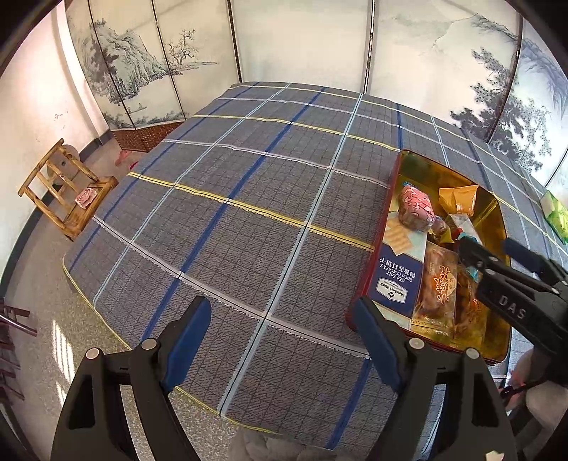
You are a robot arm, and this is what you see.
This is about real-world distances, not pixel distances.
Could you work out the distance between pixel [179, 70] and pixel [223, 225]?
Approx. 1089 mm

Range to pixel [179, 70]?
Approx. 760 mm

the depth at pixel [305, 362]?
Approx. 166 mm

